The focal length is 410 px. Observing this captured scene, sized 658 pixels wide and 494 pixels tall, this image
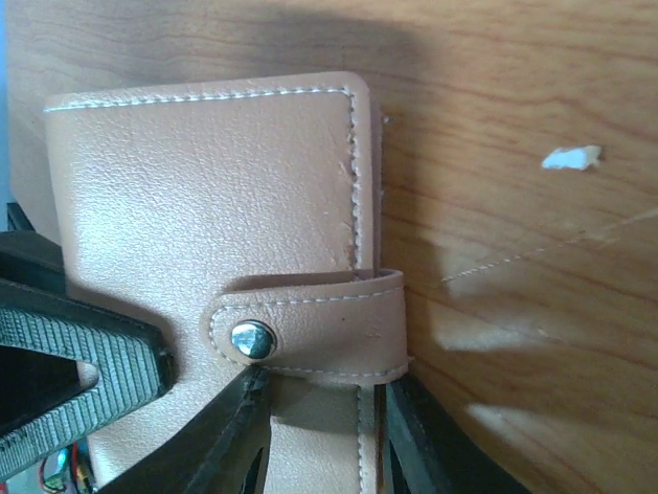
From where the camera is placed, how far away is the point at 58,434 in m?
0.096

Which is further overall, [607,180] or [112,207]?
[112,207]

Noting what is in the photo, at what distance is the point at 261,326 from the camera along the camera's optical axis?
84 millimetres

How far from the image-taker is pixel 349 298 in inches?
3.16

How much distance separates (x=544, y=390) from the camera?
2.92 inches

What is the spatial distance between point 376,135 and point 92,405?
0.088 metres

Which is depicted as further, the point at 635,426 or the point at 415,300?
the point at 415,300

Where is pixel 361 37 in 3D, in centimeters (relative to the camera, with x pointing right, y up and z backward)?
(0.8, 4.9, -9.5)

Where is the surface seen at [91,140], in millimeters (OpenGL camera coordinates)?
(-51, 23, -87)

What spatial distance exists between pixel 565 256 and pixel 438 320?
0.095 feet

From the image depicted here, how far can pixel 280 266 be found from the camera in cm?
8.5

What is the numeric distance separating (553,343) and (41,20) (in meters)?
0.372

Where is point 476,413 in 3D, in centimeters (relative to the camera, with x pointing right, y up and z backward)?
(3.0, -3.4, -8.4)

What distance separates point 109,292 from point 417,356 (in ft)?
0.238

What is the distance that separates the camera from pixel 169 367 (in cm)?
9.4

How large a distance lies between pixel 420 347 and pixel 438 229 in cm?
2.7

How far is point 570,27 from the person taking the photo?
6.5 centimetres

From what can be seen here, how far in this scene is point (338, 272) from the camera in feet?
0.272

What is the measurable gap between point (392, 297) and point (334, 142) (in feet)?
0.106

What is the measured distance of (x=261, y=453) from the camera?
8.8 cm
